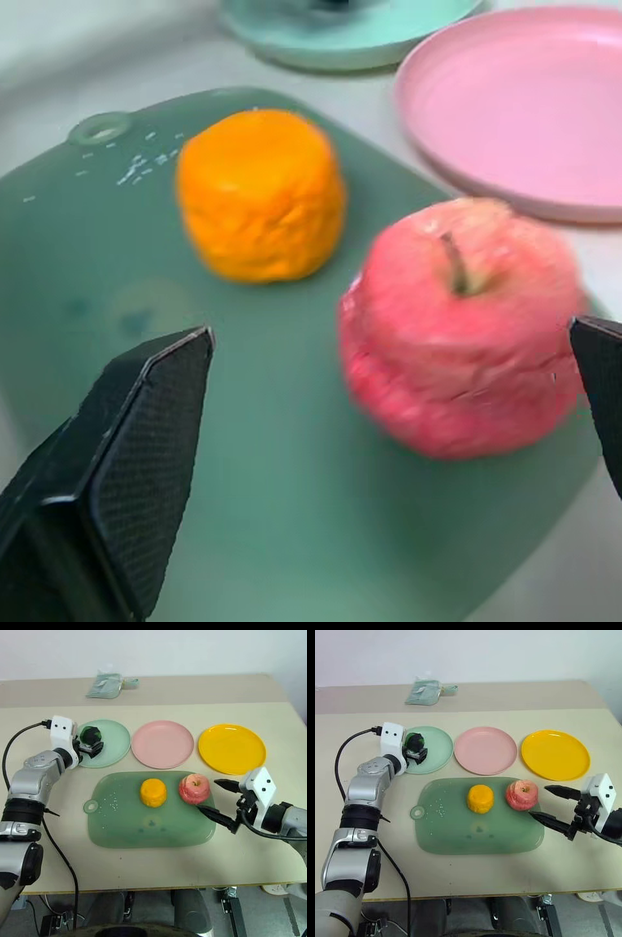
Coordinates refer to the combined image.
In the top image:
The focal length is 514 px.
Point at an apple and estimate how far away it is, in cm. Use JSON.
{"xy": [465, 324], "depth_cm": 12.9}
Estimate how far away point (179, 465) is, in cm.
7.9
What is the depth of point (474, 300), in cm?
13.1
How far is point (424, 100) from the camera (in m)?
0.312
